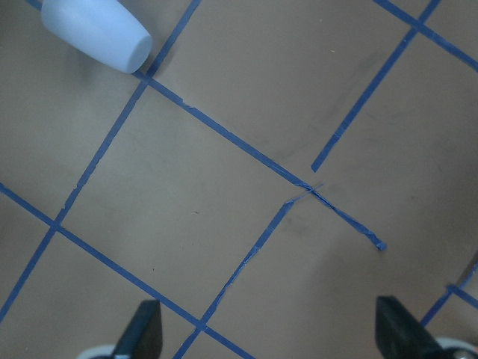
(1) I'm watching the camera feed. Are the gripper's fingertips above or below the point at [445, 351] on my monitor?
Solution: Above.
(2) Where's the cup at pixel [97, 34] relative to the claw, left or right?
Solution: Left.
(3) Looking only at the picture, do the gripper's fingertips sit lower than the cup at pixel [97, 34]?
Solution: Yes.
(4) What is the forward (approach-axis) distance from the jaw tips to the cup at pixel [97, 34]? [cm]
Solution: Approx. 24.6 centimetres.
